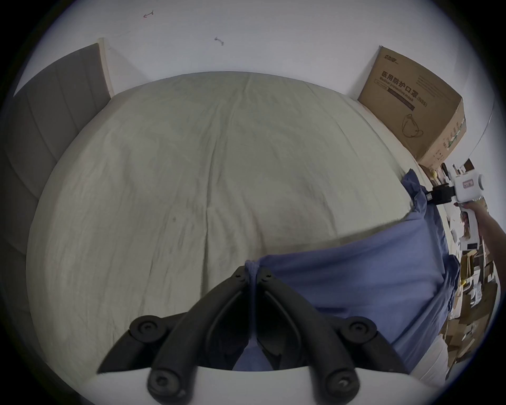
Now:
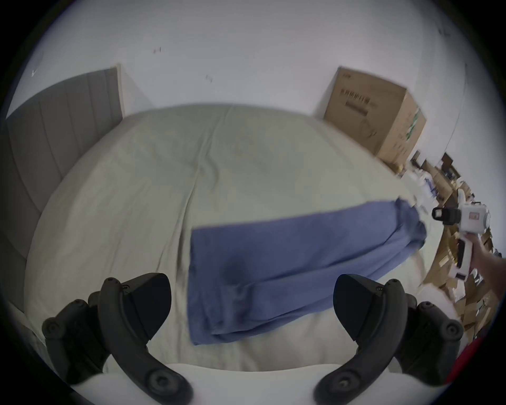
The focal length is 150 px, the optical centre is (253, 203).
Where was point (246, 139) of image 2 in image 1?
[283, 134]
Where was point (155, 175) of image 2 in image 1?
[125, 232]
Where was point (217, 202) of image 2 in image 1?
hidden
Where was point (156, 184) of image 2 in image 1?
[129, 260]
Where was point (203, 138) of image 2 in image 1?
[209, 131]
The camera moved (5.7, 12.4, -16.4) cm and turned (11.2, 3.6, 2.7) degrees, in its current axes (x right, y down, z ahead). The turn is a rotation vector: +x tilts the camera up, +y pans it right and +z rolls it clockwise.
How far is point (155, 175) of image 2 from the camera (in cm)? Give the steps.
In image 1: (125, 232)
Lens distortion: too large to triangulate
Depth ≈ 27.4 cm
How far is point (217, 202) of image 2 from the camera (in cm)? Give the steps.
In image 1: hidden, so can't triangulate
Depth ≈ 25.3 cm
